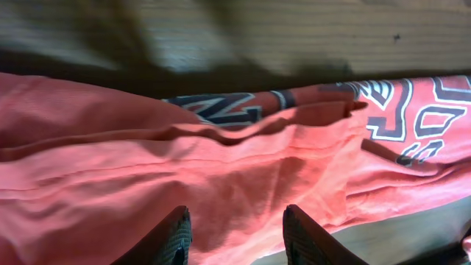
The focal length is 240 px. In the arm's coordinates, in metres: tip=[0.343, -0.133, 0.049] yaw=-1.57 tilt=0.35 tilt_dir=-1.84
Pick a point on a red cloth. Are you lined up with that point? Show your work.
Red cloth: at (221, 169)
Spot straight below the gripper: (212, 162)
Error right in the picture ≈ 0.005 m
Error up in the picture ≈ -0.007 m
Picture right, in the arm's axes = (cos(yaw), sin(yaw)) = (cos(-1.57), sin(-1.57)) = (0.001, -1.000)
Picture up, in the arm's axes = (-sin(yaw), cos(yaw)) = (1.000, 0.001)
Move = error right × picture right + error up × picture up = 0.005 × (0.001, -1.000) + (-0.007) × (1.000, 0.001) = (-0.007, -0.005) m
Goal = tip + move = (0.343, -0.133) + (-0.007, -0.005) = (0.336, -0.138) m
Distance to move = √((-0.007)² + (-0.005)²) = 0.009 m
Lined up (within 0.02 m)? 0.009 < 0.02, so yes
